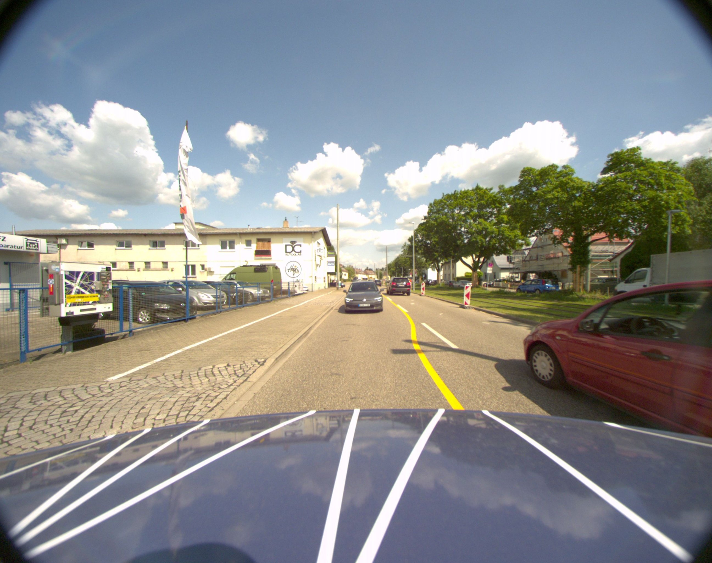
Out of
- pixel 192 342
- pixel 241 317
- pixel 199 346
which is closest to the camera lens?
pixel 199 346

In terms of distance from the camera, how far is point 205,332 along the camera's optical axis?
7507 mm

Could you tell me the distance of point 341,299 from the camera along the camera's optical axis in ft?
67.5

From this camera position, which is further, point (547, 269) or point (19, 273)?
point (547, 269)

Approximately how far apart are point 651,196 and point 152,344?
23081mm

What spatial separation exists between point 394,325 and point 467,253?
27312 millimetres

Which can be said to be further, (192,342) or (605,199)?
(605,199)

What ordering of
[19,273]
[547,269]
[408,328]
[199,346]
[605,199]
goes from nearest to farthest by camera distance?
[199,346] < [408,328] < [19,273] < [605,199] < [547,269]

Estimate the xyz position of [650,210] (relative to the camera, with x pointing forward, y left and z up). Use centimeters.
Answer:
(1404, -1649, 416)

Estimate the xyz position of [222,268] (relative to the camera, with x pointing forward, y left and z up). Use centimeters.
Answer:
(3061, 1657, 194)

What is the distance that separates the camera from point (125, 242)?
101 feet

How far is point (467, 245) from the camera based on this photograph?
1436 inches

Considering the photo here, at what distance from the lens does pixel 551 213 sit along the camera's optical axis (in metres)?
17.0

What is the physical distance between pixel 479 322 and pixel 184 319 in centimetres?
1071

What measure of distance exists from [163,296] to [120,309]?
1.34m

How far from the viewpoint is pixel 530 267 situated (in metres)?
43.7

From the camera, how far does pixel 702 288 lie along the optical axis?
1131 centimetres

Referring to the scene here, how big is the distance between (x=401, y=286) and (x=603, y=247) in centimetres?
3261

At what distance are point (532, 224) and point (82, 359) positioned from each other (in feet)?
78.1

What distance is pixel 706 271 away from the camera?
1117cm

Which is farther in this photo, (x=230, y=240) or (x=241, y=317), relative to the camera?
(x=230, y=240)

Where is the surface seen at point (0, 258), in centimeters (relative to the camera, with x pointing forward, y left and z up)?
(1054, 1503, 109)

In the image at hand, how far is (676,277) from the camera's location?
12.3 meters
